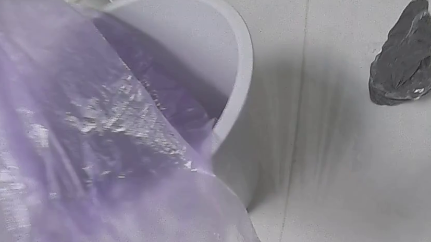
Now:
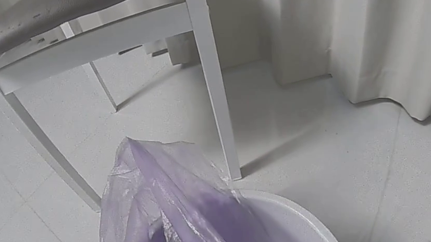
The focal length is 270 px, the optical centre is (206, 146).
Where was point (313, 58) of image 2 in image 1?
out of view
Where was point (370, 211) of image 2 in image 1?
[296, 36]
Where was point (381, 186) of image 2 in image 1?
[302, 13]
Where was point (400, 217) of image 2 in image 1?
[330, 33]
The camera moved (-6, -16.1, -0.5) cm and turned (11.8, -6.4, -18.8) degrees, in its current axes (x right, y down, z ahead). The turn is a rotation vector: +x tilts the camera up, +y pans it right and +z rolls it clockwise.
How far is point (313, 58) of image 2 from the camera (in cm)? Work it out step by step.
Match in image 1: out of view, so can't triangulate
Depth by eye ≈ 69.4 cm
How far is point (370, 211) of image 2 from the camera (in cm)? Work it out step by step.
Match in image 1: (296, 36)
Lens distortion: too large to triangulate
Depth by eye ≈ 46.8 cm
